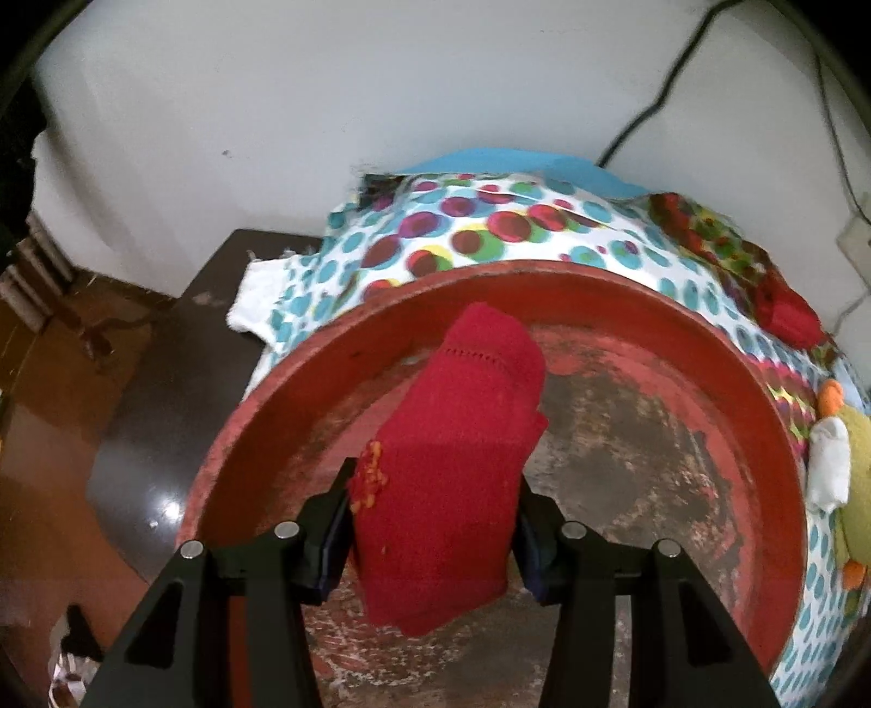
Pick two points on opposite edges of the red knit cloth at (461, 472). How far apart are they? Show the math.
Real size ~ 4.4 cm
Endpoints: (366, 449), (519, 487)
Size in the image = sqrt((519 - 366)**2 + (487 - 449)**2) = 158 px
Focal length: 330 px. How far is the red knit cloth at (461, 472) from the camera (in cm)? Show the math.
Distance = focal length * real size / size in the image = 330 * 4.4 / 158 = 9.2 cm
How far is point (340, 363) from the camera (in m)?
0.139
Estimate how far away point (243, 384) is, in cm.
32.1
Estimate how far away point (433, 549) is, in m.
0.080
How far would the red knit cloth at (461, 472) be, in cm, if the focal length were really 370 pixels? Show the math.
Distance = focal length * real size / size in the image = 370 * 4.4 / 158 = 10.3 cm
